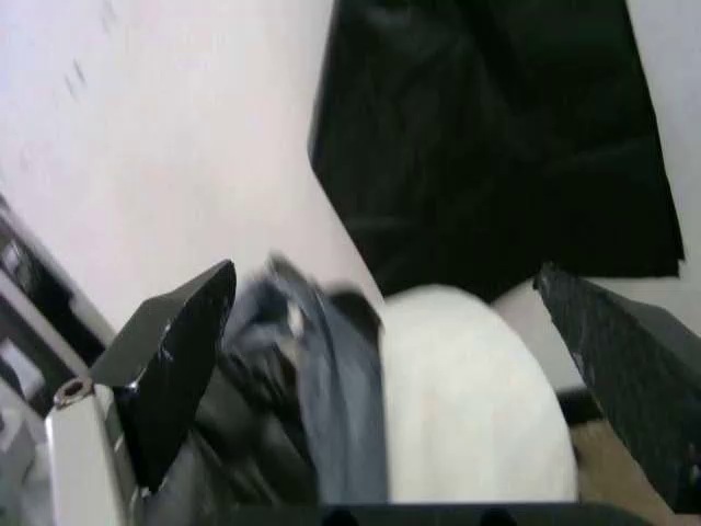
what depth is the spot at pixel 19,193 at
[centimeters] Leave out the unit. 63.7
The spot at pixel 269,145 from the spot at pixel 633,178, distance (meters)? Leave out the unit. 0.387
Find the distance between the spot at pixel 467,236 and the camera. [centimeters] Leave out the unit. 41.1
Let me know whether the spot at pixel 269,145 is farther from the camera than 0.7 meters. Nope.
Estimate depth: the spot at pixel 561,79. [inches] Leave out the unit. 11.8
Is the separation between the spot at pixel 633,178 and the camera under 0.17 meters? Nope.
